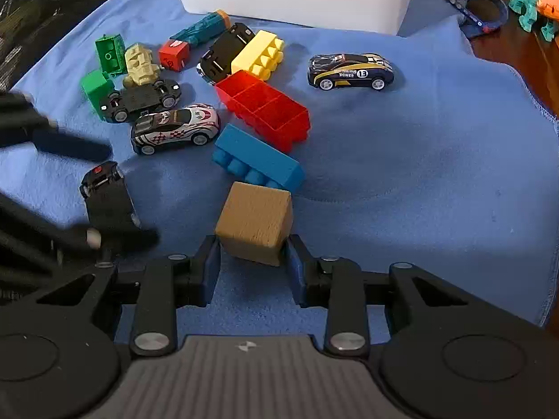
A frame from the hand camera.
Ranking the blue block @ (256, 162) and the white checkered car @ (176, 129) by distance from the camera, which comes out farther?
the white checkered car
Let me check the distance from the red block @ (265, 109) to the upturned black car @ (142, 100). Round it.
10 centimetres
